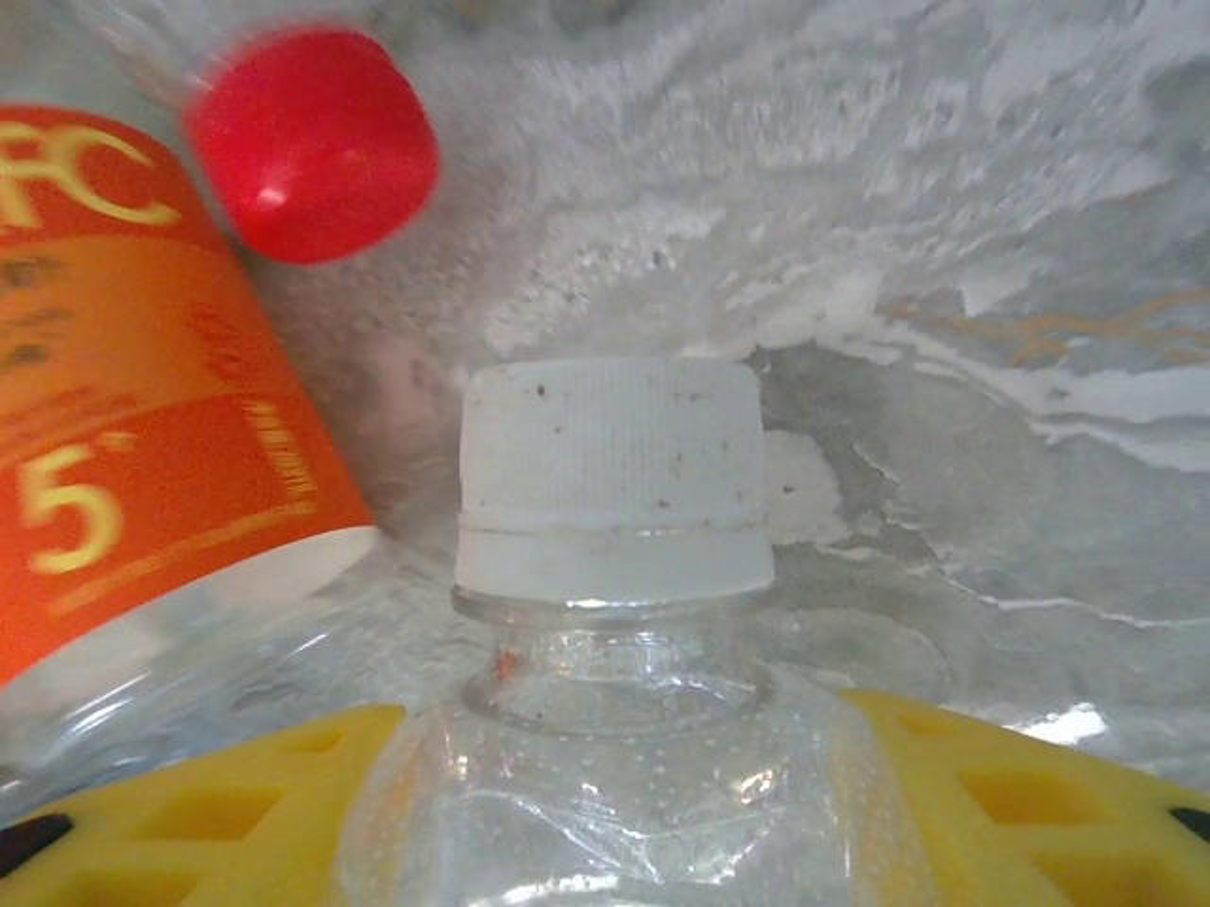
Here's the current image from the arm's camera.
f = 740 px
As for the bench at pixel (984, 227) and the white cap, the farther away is the bench.
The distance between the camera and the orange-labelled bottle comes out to 10.4 cm.
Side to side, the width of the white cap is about 3.4 cm.
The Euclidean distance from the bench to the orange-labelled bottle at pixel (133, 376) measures 13.0 cm.
